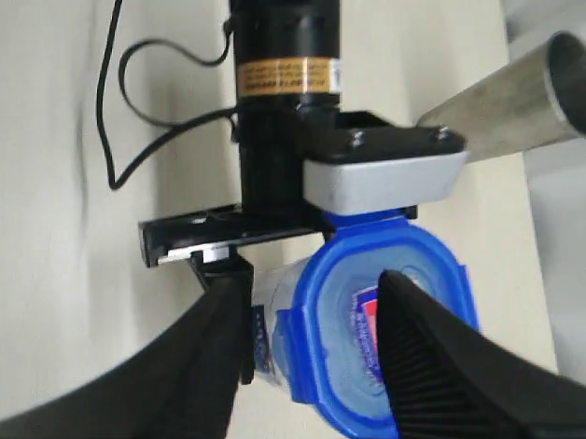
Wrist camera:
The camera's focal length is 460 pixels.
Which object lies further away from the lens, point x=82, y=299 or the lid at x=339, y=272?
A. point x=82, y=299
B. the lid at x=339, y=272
A.

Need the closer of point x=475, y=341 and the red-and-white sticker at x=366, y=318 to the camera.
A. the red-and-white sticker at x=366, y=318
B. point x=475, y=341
B.

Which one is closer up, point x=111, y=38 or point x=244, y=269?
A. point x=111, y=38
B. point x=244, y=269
B.

